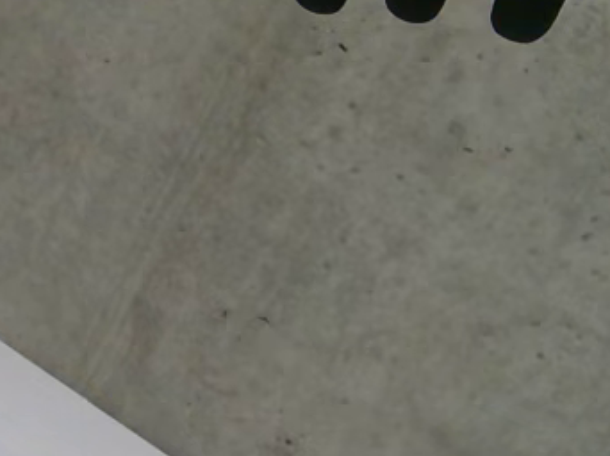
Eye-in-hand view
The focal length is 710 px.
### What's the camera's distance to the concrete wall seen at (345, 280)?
660 millimetres

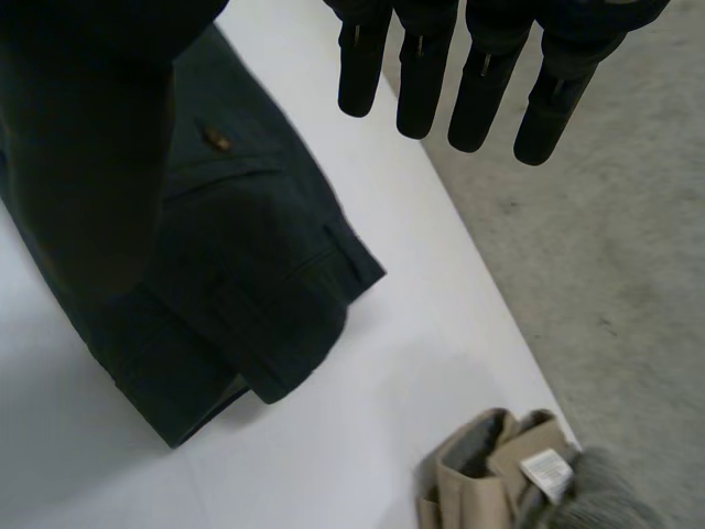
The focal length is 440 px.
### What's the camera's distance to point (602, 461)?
334 millimetres

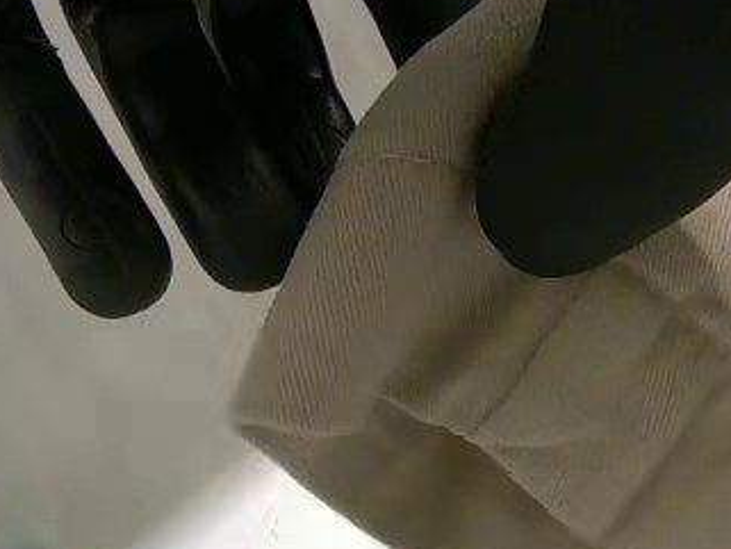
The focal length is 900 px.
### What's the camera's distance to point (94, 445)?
634 millimetres

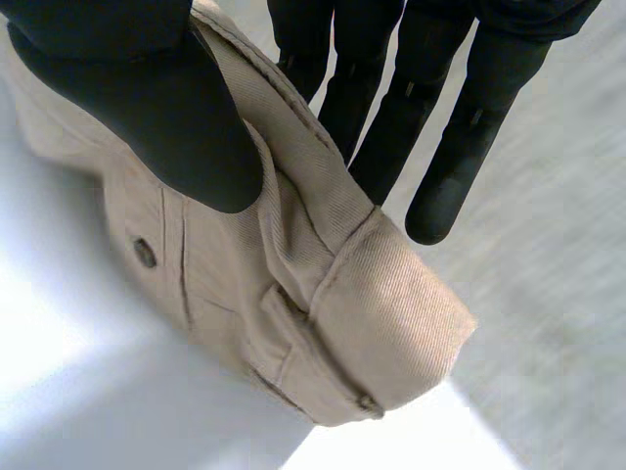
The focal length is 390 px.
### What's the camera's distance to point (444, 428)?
451 millimetres

